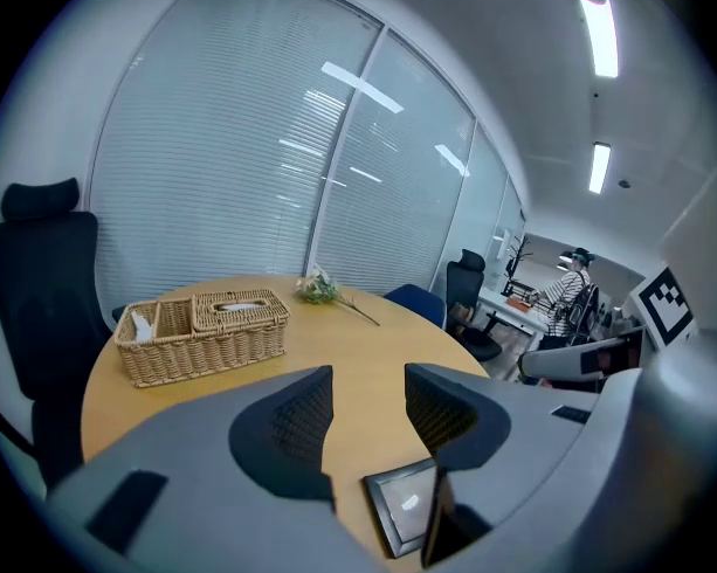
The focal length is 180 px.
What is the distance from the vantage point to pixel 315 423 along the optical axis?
0.078 metres

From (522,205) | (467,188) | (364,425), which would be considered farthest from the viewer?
(522,205)

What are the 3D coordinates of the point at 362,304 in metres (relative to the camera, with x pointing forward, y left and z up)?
(0.718, -0.014, -0.075)

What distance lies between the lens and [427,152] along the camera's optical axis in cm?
91.6

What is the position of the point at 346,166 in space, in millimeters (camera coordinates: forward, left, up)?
(734, 59, 568)

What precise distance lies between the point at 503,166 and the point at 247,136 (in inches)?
101.08

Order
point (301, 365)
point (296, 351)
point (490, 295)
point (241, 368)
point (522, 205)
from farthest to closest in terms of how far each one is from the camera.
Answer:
point (522, 205) → point (490, 295) → point (296, 351) → point (301, 365) → point (241, 368)

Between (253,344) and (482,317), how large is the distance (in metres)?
3.111

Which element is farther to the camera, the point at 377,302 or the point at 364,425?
the point at 377,302

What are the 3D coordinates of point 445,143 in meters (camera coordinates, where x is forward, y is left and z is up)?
(0.950, -0.606, 1.015)

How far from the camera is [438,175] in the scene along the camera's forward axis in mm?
1035

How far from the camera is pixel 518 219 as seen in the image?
234.3 centimetres

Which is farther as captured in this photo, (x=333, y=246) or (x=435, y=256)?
(x=435, y=256)

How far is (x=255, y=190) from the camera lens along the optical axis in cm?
59.0

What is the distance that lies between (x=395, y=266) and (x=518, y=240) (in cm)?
260.3

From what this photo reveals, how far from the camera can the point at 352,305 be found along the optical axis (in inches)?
26.50

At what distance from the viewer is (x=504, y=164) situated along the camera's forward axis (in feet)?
4.848

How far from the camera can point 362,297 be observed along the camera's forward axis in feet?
2.622

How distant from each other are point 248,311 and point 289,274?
1.776 ft

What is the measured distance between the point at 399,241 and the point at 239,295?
3.158 ft

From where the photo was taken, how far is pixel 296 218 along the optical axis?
0.725 m

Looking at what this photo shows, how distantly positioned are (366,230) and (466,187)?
3.525 ft
